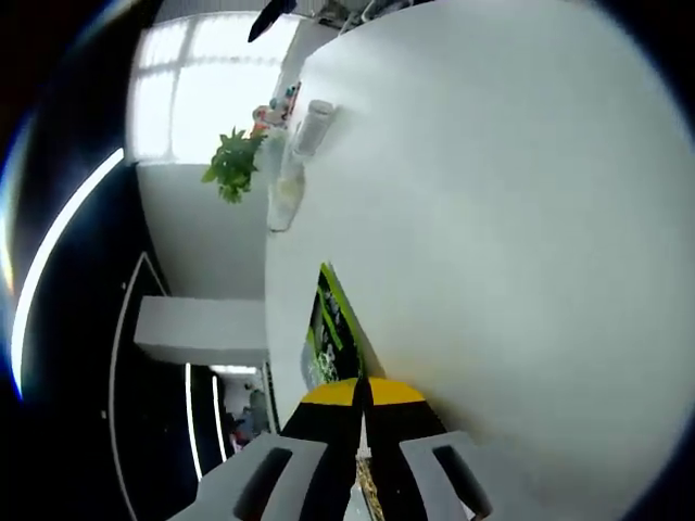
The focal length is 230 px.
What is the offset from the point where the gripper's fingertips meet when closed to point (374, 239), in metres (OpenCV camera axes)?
(0.011, -0.070, 0.003)

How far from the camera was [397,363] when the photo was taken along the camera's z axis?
10.2cm

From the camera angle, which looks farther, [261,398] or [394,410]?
[261,398]

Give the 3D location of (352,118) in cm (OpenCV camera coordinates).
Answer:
(-0.6, -13.5, 16.8)

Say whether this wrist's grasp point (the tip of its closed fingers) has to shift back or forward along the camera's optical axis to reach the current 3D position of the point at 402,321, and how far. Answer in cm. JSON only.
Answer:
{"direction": "back", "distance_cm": 2.3}

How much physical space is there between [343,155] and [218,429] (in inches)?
238.66

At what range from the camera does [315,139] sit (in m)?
0.241

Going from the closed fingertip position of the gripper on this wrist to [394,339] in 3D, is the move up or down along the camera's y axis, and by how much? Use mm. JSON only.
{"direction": "up", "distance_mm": 19}

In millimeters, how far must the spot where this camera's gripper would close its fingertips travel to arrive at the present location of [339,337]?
35

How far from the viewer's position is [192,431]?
9.085 feet

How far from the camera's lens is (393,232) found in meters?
0.110

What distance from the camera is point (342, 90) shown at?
0.198 m

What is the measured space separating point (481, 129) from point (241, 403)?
6.055m

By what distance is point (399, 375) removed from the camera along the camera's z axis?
0.100 m

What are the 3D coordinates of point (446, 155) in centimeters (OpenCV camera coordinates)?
(3.4, -4.6, 7.7)

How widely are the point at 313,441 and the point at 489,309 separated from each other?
0.067 metres

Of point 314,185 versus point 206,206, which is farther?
point 206,206

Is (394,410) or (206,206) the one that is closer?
(394,410)

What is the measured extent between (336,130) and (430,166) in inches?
6.56

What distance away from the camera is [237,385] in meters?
4.633

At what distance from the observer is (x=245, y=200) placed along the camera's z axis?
2.334 metres

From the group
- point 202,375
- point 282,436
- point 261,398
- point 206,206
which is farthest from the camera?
point 202,375

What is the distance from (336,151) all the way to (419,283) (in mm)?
169

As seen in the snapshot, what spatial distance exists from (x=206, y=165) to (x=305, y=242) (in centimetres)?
246.8

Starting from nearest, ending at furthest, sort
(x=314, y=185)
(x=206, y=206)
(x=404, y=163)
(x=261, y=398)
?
(x=404, y=163) < (x=314, y=185) < (x=206, y=206) < (x=261, y=398)

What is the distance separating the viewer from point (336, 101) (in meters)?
0.216

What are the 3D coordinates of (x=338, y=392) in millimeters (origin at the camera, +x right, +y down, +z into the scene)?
(-9, 51, 89)
